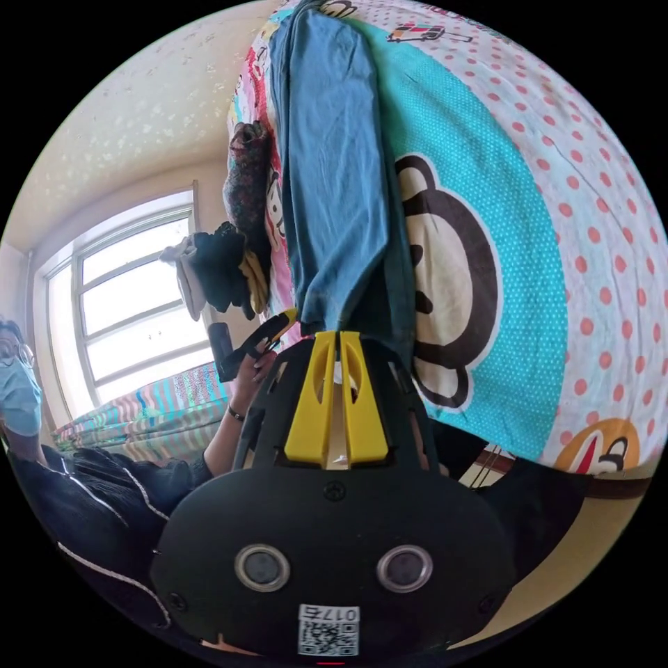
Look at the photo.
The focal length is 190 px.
Operator: Camera-wise, point [499, 280] or point [188, 338], which is closer? Reply in plain English.
Robot: Point [499, 280] is closer to the camera.
Operator: ok so point [213, 318] and point [268, 230], which one is further away from the camera in this shot
Reply in plain English.
Robot: Point [213, 318] lies farther out.
Operator: So is point [171, 369] further from the camera than 70 centimeters, would you say?
Robot: Yes
Operator: Along the viewing direction, how far away is point [254, 213]? Reply in plain English.
Robot: Looks like 47.8 centimeters.
Operator: What's the depth to point [216, 207]? Reply in plain English.
Robot: 114.3 centimeters from the camera.
Operator: Compute the norm of the vector from point [216, 207] to point [188, 338]. Reply in plain English.
Robot: About 105.8 centimeters, straight-line.
